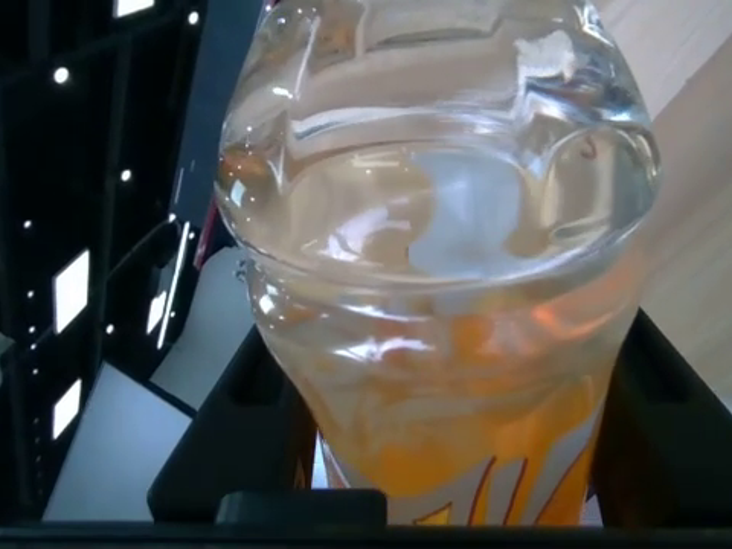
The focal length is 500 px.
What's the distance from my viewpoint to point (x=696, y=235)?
Looks like 0.276 meters.
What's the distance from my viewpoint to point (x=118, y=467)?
Looks like 0.699 meters.
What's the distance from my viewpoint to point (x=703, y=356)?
Looks like 0.235 meters.
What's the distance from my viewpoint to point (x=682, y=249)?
Looks like 0.283 meters.
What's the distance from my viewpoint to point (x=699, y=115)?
Looks like 0.323 meters.
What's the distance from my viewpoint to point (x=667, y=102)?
Looks like 0.371 meters.
